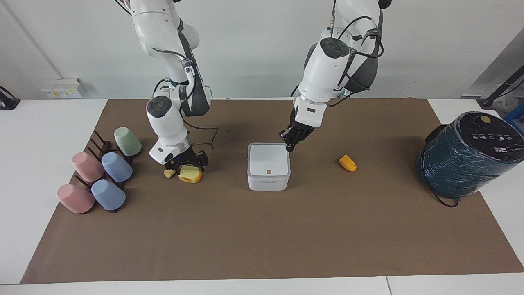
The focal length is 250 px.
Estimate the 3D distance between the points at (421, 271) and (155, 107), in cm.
95.6
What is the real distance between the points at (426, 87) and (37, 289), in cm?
260.6
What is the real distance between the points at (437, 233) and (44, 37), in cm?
232.9
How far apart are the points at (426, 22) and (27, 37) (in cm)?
253.3
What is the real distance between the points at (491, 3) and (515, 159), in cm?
135.9
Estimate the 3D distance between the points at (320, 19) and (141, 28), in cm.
120.1
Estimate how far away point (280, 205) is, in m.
0.923
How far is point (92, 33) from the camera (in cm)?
158.9
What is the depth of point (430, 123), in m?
1.178
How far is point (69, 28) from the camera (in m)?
1.546
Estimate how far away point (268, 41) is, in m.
1.686
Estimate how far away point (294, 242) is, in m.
0.844
